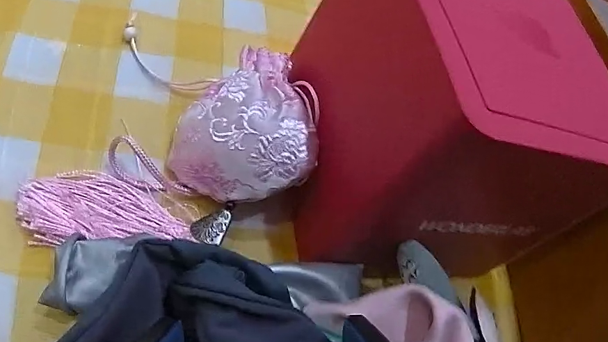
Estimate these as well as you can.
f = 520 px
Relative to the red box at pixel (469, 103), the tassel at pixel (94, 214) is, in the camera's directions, 12.5 cm to the left, 3.2 cm down and 6.4 cm forward.
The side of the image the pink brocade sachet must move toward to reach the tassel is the left.
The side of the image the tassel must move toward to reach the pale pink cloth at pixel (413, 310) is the right.
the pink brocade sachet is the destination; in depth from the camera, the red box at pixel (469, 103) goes farther
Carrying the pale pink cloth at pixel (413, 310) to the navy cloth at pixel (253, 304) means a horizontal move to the left in the frame.
